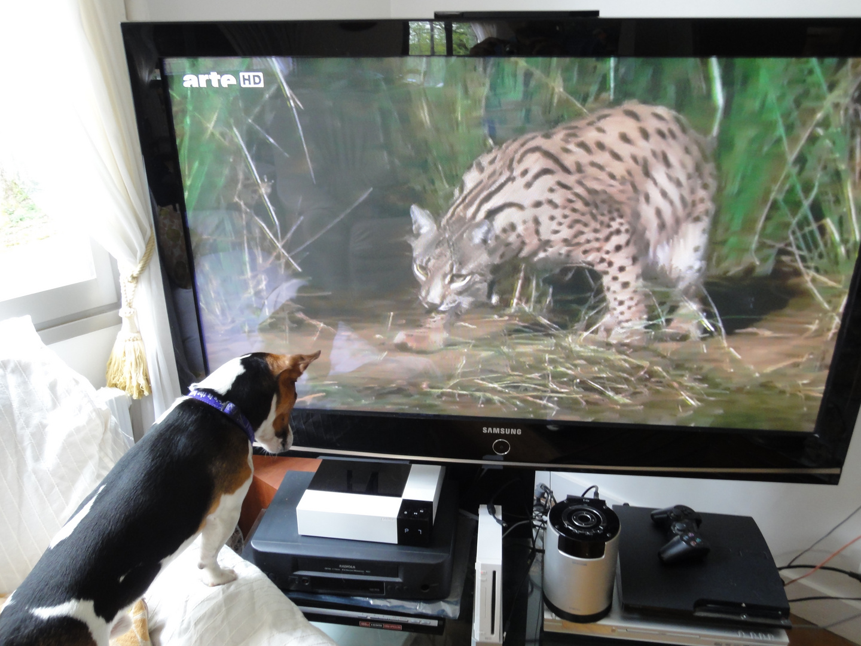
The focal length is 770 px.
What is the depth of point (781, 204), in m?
1.034
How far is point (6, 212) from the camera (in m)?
1.328
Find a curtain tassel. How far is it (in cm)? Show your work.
Location: (131, 338)
Edge pixels: (125, 392), (150, 233)
Span in the image = √((150 − 125)² + (392 − 233)²) = 161 px
Real span ≈ 28.0 cm
Distance from the camera = focal length × real span ÷ span in the image = 770 × 28.0 ÷ 161 = 133.9 cm
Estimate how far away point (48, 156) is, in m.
1.251
